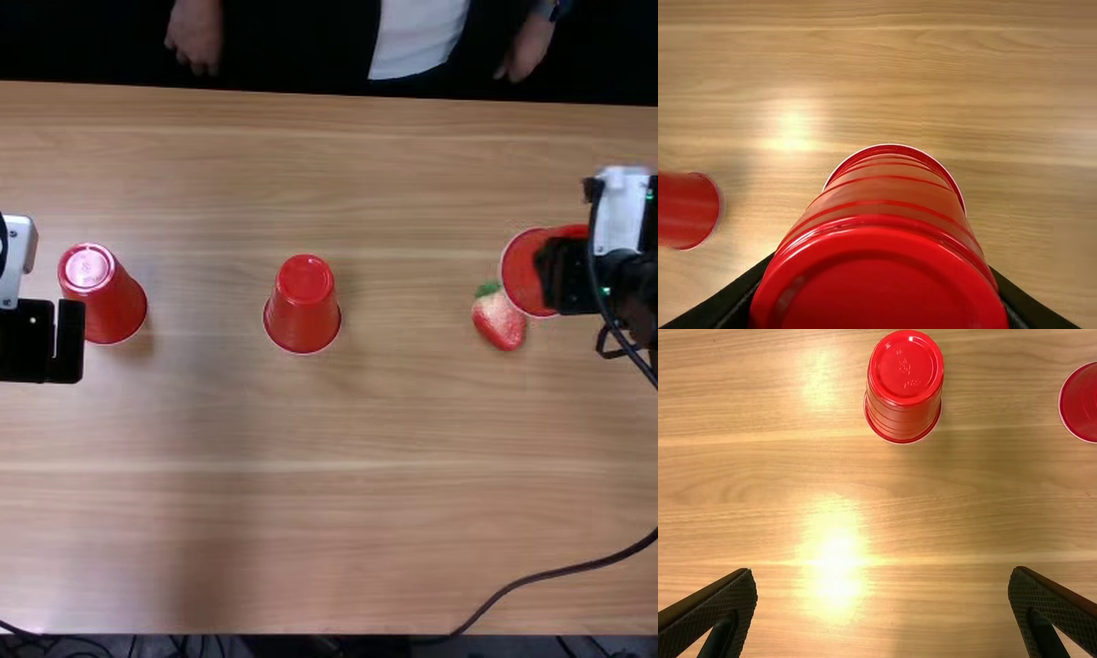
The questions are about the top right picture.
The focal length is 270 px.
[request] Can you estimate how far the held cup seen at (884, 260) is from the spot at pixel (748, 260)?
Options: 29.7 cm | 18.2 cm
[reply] 29.7 cm
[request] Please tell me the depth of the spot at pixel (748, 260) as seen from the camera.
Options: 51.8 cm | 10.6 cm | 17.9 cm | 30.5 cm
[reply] 30.5 cm
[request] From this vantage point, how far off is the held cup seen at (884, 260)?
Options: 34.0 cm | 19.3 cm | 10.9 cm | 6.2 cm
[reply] 6.2 cm
